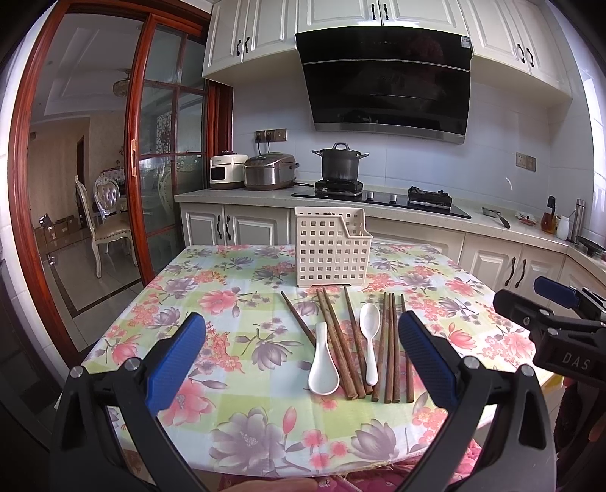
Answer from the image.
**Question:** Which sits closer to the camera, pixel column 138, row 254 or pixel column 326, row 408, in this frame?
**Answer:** pixel column 326, row 408

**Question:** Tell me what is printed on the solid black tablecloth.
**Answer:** The tablecloth isn't solid black; it is a light, multicoloured cloth with a floral print.

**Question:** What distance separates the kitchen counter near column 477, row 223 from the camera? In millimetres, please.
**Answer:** approximately 702 millimetres

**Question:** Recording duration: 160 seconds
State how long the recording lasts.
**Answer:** 160 seconds

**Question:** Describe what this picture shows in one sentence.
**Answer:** A kitchen with pale cabinets, a black range hood and a stove, with a flower-patterned table in front holding a white basket, two white spoons and several chopsticks, and dark gripper parts at the edges.

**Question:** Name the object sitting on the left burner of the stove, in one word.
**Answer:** Pot

